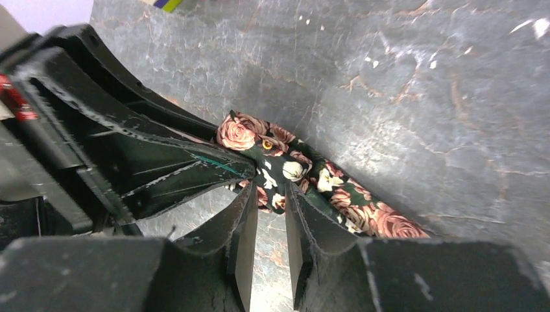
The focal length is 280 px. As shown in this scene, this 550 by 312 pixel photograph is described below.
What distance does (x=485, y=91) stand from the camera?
13.5 centimetres

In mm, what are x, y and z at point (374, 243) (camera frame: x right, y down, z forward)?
(12, 10, 34)

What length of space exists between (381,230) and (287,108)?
4.10 inches

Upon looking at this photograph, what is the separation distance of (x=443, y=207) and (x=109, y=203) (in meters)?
0.179

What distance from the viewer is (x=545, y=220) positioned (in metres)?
0.123

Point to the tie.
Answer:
(363, 210)

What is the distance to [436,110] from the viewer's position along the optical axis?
14.8 centimetres

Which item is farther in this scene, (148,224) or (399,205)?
(148,224)

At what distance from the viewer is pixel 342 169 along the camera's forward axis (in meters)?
0.179

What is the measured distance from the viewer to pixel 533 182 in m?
0.125

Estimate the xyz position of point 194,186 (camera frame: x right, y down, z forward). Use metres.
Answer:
(-0.050, 0.019, 0.175)

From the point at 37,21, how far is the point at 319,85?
515 mm

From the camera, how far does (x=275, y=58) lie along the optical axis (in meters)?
0.214

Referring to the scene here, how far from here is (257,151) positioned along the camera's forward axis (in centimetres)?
17.1

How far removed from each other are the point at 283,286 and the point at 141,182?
0.128 meters

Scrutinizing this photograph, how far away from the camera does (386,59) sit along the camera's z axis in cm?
16.4

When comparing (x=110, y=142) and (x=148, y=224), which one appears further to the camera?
(x=148, y=224)

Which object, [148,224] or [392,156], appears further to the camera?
[148,224]
